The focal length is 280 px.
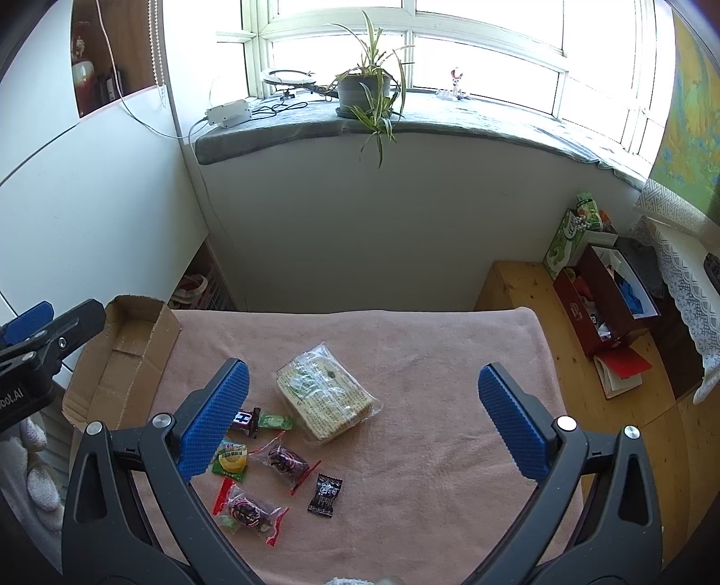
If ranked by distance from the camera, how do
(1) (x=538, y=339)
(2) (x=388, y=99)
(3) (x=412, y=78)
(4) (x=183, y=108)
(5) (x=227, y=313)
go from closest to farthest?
(1) (x=538, y=339) < (5) (x=227, y=313) < (2) (x=388, y=99) < (4) (x=183, y=108) < (3) (x=412, y=78)

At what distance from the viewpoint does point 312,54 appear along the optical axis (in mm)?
897

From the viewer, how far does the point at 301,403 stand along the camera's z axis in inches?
10.92

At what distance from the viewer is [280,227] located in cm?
74.1

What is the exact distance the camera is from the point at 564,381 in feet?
1.674

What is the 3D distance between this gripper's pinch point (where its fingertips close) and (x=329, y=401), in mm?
173

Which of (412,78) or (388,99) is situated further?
(412,78)

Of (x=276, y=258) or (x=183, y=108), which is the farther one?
(x=276, y=258)

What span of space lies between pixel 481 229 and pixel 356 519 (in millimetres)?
730

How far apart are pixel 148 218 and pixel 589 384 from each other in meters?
1.159

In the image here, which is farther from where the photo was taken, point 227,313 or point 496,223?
point 496,223

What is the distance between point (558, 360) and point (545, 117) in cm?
112.7

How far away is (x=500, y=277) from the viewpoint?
754 millimetres

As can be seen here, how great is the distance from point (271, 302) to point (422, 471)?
82.1 centimetres

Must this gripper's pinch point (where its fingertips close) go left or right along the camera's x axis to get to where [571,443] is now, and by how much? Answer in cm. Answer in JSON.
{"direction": "right", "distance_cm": 5.9}

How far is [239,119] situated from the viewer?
0.600 m

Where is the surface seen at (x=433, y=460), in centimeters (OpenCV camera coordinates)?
(8.2, 19.1, 25.9)

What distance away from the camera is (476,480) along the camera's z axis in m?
0.234

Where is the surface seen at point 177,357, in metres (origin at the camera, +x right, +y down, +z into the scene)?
(-0.284, 0.108, 0.358)

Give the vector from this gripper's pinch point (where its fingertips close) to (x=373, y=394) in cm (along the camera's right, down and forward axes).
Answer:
(1.5, 9.4, 19.5)

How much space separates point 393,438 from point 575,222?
2.450 ft

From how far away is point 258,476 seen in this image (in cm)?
25.0

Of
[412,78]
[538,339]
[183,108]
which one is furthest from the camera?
[412,78]

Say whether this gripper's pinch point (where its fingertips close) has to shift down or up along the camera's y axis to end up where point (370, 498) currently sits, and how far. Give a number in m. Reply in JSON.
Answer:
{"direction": "down", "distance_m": 0.188}

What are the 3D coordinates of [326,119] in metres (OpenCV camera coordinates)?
(-0.074, -0.381, 0.544)

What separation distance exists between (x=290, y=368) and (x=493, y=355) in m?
0.267

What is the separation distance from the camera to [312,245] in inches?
30.78
